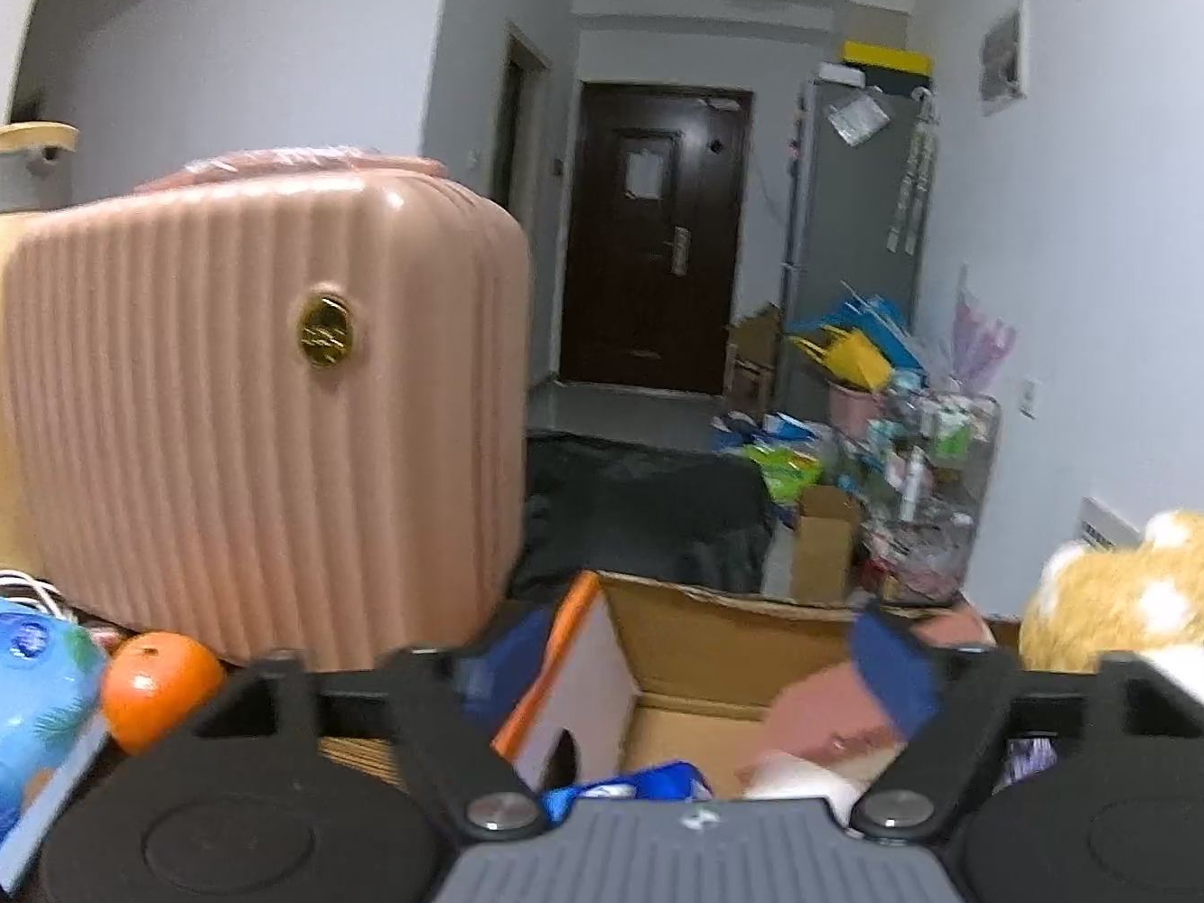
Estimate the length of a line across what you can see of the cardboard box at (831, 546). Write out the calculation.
Physical span ~ 16.7 cm
Endpoints: (796, 541), (851, 549)
Apparent span = sqrt((851 - 796)**2 + (549 - 541)**2) = 56 px
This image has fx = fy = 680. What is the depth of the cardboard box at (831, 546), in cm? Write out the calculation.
Distance = focal length * physical span / apparent span = 680 * 16.7 / 56 = 202.8 cm
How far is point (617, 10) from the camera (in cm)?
369.3
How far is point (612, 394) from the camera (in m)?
4.567
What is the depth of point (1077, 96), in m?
1.299
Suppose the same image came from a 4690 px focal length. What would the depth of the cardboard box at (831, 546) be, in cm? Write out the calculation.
Distance = focal length * physical span / apparent span = 4690 * 16.7 / 56 = 1398.6 cm
